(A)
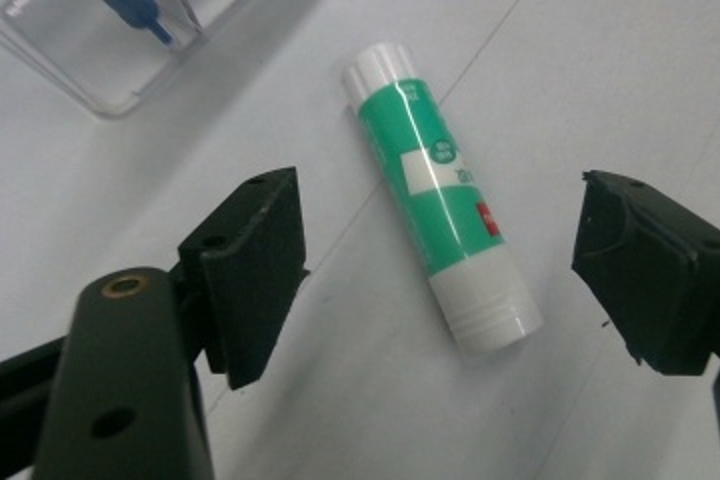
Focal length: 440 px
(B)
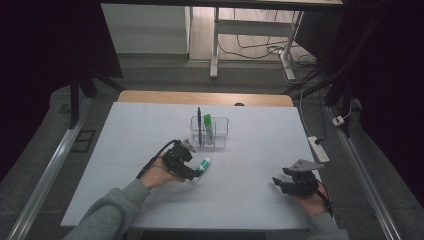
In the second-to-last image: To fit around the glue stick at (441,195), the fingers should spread 23 mm.
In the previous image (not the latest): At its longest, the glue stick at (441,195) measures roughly 96 mm.
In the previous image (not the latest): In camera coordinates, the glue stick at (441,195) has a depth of 124 mm.
